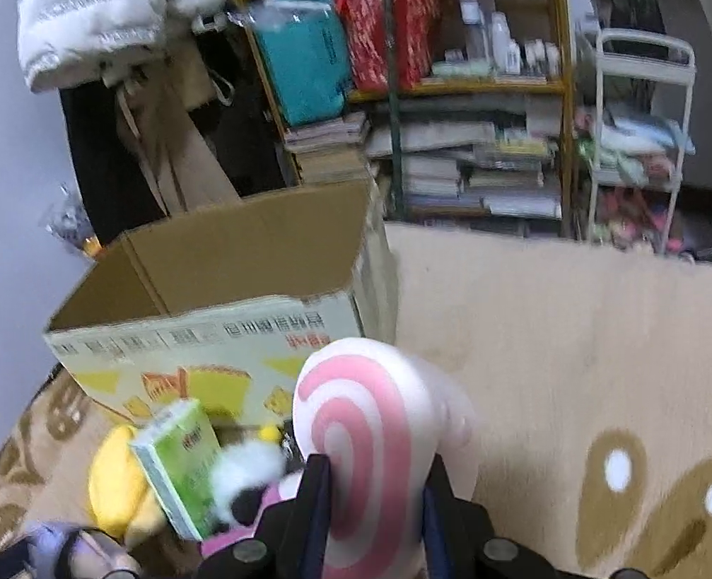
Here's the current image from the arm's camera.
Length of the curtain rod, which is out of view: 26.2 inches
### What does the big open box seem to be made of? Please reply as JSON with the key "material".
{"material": "cardboard"}

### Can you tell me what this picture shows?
A gripper is at a pink-and-white swirled object on a beige patterned blanket, with soft toys and an open box nearby and cluttered shelves in the background.

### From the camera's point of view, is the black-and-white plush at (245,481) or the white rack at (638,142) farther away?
white rack

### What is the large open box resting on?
A beige patterned blanket

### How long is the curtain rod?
The curtain rod is 26.2 inches long.

